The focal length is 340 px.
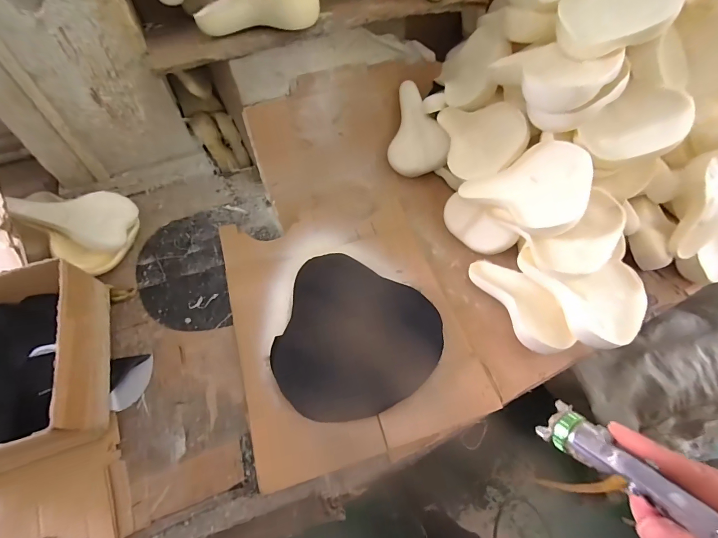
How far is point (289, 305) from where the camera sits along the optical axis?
78.6cm

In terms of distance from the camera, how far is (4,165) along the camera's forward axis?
854mm

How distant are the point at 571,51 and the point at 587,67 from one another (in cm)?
4.8

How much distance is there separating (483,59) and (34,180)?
125.0 centimetres

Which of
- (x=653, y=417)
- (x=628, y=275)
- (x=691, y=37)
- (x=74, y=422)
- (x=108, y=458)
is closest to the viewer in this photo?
(x=74, y=422)

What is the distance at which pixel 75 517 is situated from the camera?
57.7 cm

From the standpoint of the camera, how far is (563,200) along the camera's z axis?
0.69 metres

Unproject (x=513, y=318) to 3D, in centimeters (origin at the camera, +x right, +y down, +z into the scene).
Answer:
(34.1, 10.9, 74.9)

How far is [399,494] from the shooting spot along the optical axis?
4.091 feet

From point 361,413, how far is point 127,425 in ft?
1.48

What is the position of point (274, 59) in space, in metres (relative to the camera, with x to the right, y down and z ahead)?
(-0.198, -0.493, 0.797)

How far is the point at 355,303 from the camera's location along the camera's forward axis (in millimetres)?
759

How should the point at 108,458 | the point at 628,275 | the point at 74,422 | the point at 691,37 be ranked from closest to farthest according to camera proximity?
the point at 74,422 → the point at 108,458 → the point at 628,275 → the point at 691,37

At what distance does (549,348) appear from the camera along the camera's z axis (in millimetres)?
706

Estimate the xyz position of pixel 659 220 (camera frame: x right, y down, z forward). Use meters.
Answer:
(0.791, -0.127, 0.891)

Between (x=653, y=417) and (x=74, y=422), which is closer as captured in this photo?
(x=74, y=422)

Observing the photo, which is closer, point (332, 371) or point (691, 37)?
point (332, 371)

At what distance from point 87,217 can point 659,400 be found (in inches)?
64.01

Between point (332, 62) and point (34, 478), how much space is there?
106.5 centimetres

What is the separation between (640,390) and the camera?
3.309ft

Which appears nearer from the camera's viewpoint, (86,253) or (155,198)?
(86,253)

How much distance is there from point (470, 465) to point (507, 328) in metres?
0.83

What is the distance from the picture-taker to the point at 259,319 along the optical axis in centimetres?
77.1
